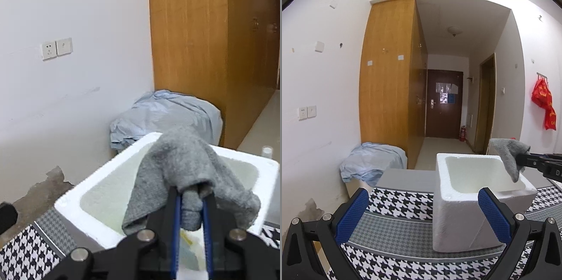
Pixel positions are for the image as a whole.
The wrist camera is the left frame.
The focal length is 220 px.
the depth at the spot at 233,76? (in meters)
About 1.313 m from the camera.
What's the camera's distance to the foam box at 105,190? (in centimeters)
Depth: 23.3 cm.
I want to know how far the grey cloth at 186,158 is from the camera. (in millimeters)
Estimated at 114 mm.
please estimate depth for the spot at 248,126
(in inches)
The depth is 77.3 in.
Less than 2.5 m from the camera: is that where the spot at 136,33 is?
Yes
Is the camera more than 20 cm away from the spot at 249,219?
No
